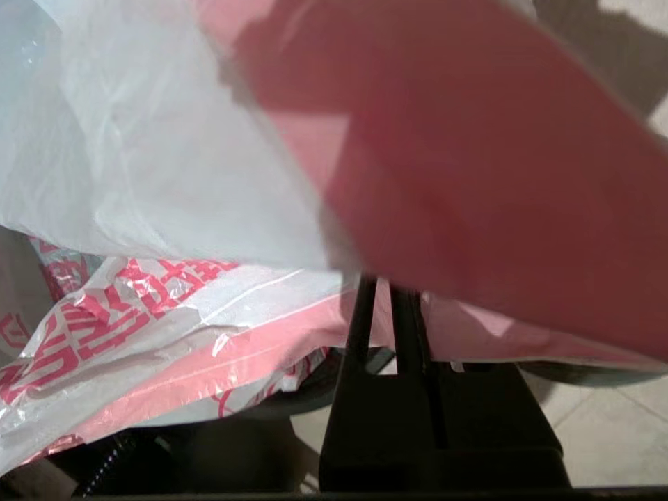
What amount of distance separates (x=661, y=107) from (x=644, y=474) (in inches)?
15.44

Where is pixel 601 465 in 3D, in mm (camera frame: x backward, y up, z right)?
(-481, -244, 303)

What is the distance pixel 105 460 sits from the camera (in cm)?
42.2

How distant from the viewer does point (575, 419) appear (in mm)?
476

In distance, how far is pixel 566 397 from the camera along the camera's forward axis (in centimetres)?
47.1

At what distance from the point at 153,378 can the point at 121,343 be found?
1.9cm

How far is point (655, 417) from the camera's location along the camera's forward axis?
1.430ft

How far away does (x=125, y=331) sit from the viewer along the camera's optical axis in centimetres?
18.6

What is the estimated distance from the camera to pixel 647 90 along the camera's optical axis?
341 millimetres

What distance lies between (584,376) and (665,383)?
7.5cm

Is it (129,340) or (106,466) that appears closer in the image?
(129,340)

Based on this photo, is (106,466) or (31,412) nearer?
(31,412)

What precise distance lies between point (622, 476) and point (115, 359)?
54.8 cm

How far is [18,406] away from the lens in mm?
174

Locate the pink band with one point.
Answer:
(483, 328)

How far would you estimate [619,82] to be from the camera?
13.60 inches

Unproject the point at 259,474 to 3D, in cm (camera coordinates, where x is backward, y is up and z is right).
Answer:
(-61.2, -30.0, -9.8)
